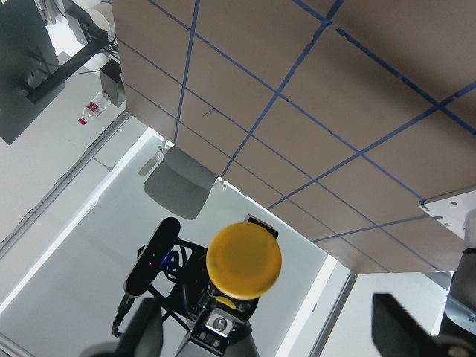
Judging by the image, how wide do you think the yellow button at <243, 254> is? 0.041m
